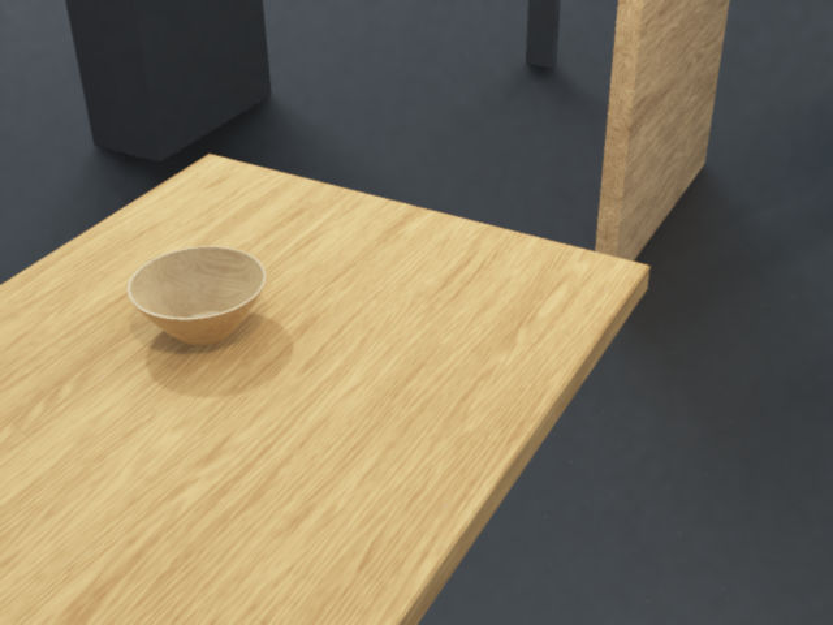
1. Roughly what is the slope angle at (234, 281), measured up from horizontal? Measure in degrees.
55
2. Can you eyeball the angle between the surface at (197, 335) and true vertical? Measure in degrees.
36
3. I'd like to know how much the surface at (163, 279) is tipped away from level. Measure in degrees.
58
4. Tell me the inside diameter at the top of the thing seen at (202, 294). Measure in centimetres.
11.5
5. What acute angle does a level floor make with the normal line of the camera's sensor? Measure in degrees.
34
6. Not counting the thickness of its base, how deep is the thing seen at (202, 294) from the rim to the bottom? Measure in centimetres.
4.9
